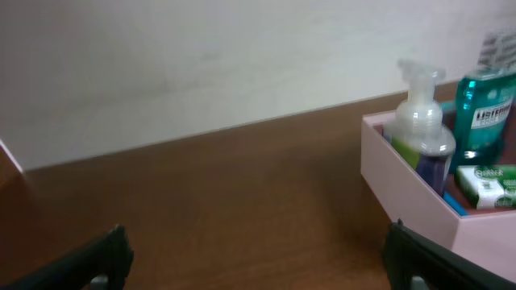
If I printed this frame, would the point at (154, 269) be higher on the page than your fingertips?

No.

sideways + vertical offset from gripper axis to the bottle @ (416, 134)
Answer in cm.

The gripper should go 16.5 cm right and 3.7 cm down.

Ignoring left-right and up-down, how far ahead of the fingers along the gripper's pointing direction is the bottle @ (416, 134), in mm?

179 mm more.

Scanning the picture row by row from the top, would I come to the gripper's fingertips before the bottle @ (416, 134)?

No.

